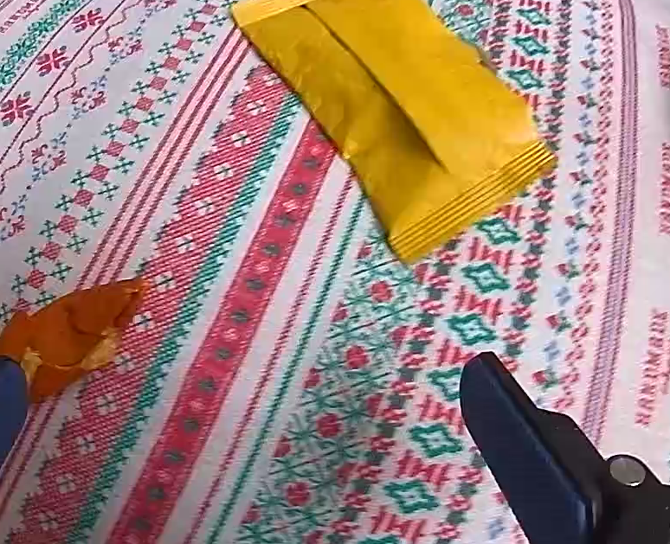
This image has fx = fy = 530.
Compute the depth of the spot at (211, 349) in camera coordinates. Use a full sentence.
The spot at (211, 349) lies at roughly 6.2 inches from the camera.

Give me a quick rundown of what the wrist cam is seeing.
A shiny packet and a smaller orange-brown item are lying on a patterned cloth with red, green and blue motifs. Dark gripper jaws come in from the left and right edges, and the orange-brown item is right by the left one.

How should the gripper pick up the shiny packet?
Gently, pinching it without crushing

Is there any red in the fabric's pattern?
Yes, the fabric has red in its pattern.

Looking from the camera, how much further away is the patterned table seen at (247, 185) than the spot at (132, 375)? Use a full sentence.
From the camera, the patterned table seen at (247, 185) is more distant than the spot at (132, 375) by 1.0 inches.

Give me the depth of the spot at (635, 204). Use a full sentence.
In this image, the depth of the spot at (635, 204) is roughly 7.0 inches.

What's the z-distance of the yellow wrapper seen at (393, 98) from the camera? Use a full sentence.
The yellow wrapper seen at (393, 98) lies at roughly 6.5 inches from the camera.

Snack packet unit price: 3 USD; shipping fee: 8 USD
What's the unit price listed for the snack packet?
The listed unit price is 3 USD.

